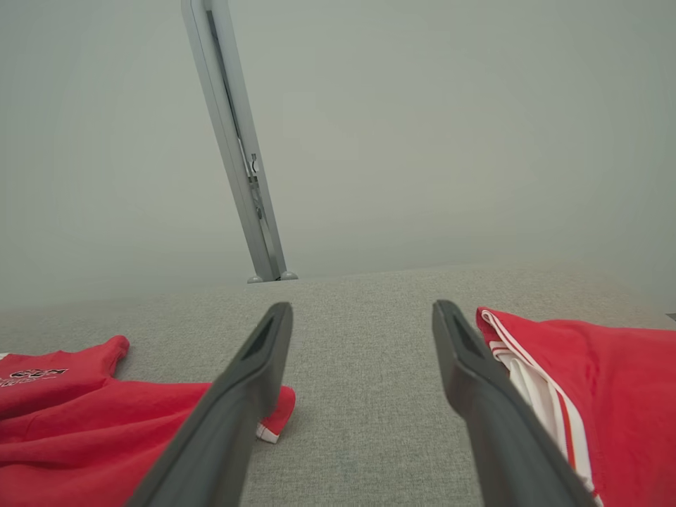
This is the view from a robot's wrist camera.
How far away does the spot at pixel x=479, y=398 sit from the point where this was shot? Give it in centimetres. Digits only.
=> 7.0
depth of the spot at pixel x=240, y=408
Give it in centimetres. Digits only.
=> 6.9
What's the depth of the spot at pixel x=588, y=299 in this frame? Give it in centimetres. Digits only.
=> 36.6
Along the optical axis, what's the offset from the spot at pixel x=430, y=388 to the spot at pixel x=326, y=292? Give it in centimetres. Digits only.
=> 17.8
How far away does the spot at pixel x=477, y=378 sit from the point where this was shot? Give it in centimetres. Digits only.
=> 7.3
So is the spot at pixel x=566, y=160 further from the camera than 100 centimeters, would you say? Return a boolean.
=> false
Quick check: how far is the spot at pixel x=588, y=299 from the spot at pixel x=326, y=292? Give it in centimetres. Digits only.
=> 30.4
